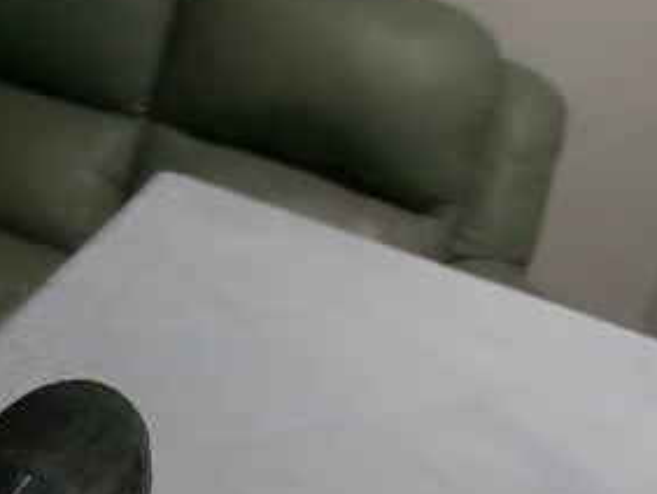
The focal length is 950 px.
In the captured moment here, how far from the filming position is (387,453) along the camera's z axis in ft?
1.450

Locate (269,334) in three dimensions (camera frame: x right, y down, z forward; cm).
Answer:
(-3.3, 4.9, 53.8)

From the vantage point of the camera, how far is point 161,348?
1.542ft

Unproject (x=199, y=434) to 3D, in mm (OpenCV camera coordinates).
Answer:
(-54, 79, 398)

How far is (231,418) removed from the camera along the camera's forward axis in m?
0.422

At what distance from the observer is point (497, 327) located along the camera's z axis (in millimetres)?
725

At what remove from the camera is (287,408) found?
0.450m

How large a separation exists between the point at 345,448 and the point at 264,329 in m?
0.125

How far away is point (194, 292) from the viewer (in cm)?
55.9

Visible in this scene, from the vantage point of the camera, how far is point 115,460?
0.088 m

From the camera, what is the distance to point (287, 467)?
396 millimetres

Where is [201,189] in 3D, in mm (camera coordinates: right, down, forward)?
(-101, -46, 783)

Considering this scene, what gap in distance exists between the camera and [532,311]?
0.791 meters
